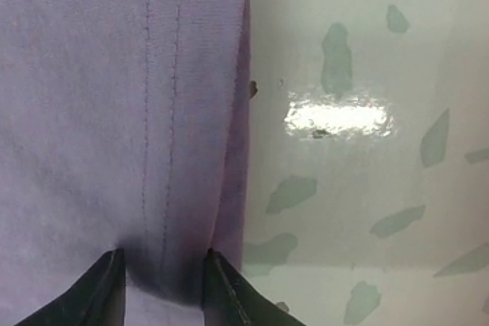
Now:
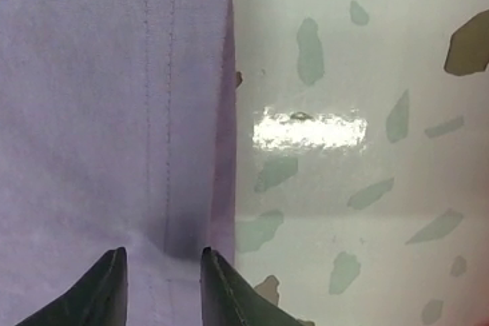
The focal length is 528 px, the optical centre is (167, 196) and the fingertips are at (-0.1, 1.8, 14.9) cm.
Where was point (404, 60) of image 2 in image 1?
[446, 75]
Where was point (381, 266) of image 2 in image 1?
[404, 298]
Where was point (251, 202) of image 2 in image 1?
[262, 224]
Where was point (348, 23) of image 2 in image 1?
[383, 30]
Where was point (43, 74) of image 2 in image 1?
[32, 77]
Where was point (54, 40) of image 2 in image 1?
[42, 43]
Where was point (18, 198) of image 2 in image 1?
[4, 211]
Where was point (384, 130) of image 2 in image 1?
[417, 152]
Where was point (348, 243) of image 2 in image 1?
[368, 273]
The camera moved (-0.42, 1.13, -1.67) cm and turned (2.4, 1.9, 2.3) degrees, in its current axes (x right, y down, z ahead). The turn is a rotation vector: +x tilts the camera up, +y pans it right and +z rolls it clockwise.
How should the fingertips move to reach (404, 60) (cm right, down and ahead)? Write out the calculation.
Match in image 1: (446, 75)
Lens distortion: small
With the camera's turn undone = (446, 75) rotated by (-2.4, -1.9, -2.3) degrees = (417, 89)
Shift in y = 89 − 60 = 29 px
Pixels from centre = 89 − 196 = -107 px
Depth = (focal length × move down − pixels from centre × move ahead) / shift = (528 × 1.13 − (-107) × (-1.67)) / 29 = (596.64 − 178.69) / 29 = 417.95 / 29 = 14.4 cm
Right of the camera = (x − centre x) × depth / focal length = (404 − 167) × 14.4 / 528 = 6.5 cm
Down from the camera = (y − centre y) × depth / focal length = (60 − 196) × 14.4 / 528 = -3.7 cm
Offset = (right, down, depth) − fingertips = (6.5, -3.7, 14.4) − (-0.1, 1.8, 14.9) = (6.6, -5.5, -0.5) cm
Between the fingers? no
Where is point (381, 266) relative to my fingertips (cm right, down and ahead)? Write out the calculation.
Match in image 1: (404, 298)
Lens distortion: small
With the camera's turn undone = (404, 298) rotated by (-2.4, -1.9, -2.3) degrees = (389, 310)
Shift in y = 310 − 266 = 44 px
Pixels from centre = 310 − 196 = 114 px
Depth = (focal length × move down − pixels from centre × move ahead) / shift = (528 × 1.13 − 114 × (-1.67)) / 44 = (596.64 − (-190.38)) / 44 = 787.02 / 44 = 17.9 cm
Right of the camera = (x − centre x) × depth / focal length = (381 − 167) × 17.9 / 528 = 7.3 cm
Down from the camera = (y − centre y) × depth / focal length = (266 − 196) × 17.9 / 528 = 2.4 cm
Offset = (right, down, depth) − fingertips = (7.3, 2.4, 17.9) − (-0.1, 1.8, 14.9) = (7.4, 0.6, 3.0) cm
Between the fingers? no
